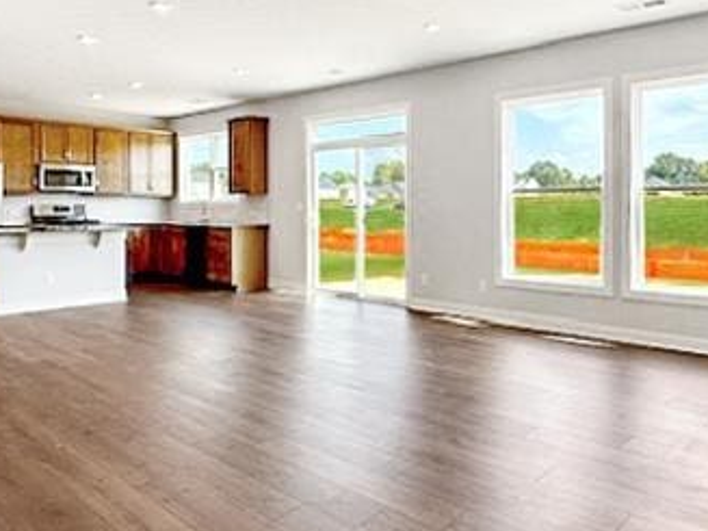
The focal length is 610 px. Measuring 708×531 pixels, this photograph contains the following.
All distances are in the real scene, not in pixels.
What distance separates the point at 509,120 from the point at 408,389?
3333mm

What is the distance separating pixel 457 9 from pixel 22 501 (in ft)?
13.7

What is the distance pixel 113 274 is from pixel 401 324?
3989 mm

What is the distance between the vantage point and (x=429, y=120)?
6.77 m

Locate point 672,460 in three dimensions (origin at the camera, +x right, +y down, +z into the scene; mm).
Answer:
(1484, 900, 2710)

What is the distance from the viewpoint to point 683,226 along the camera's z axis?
15.9 ft

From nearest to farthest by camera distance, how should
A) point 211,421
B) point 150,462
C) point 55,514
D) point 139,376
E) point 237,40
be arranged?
point 55,514 → point 150,462 → point 211,421 → point 139,376 → point 237,40

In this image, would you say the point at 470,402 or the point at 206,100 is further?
the point at 206,100

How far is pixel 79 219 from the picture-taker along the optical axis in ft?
30.8

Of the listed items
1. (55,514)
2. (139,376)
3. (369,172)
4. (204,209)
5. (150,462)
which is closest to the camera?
(55,514)

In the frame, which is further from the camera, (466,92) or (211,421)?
(466,92)

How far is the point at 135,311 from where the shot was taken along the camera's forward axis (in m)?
7.35

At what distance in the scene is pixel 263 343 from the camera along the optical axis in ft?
18.0

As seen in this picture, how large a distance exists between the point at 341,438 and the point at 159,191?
849 cm

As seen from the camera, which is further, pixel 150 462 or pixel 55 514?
pixel 150 462

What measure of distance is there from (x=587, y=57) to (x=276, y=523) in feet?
15.7

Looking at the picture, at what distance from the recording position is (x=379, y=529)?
7.41 ft

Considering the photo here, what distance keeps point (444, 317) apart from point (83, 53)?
4.62m

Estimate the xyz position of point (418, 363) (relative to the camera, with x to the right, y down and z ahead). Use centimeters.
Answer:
(52, 74, 466)

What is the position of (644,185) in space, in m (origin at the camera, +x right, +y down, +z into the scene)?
(2.56, -0.71, 5.05)

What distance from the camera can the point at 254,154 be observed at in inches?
352

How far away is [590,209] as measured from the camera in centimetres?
544

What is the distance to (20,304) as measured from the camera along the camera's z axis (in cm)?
734
